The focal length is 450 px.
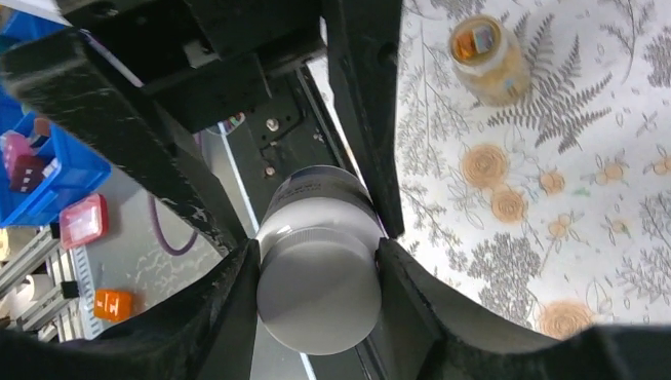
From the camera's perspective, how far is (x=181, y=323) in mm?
76

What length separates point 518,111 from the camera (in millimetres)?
390

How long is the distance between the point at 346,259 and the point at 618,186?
1.005ft

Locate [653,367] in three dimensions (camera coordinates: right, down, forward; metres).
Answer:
(0.023, 0.013, 0.033)

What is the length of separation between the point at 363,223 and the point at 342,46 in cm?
5.7

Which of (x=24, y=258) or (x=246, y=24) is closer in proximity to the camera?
(x=246, y=24)

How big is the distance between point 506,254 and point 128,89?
341 mm

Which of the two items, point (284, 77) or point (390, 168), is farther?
point (284, 77)

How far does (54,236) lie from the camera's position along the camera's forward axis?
731 mm

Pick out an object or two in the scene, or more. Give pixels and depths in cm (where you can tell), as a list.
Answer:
- pills (497, 82): 34.2 cm
- small glass jar (483, 51)

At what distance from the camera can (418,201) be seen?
42.9 cm

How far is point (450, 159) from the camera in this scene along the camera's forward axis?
1.366 ft

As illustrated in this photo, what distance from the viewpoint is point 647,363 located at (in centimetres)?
3.3

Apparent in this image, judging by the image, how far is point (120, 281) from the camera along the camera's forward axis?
648 millimetres

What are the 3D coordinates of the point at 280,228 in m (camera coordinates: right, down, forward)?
(-0.018, 0.013, 0.145)

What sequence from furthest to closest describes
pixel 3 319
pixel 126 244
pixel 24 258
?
pixel 3 319
pixel 24 258
pixel 126 244

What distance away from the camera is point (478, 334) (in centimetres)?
6.9

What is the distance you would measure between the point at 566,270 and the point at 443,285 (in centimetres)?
31.0
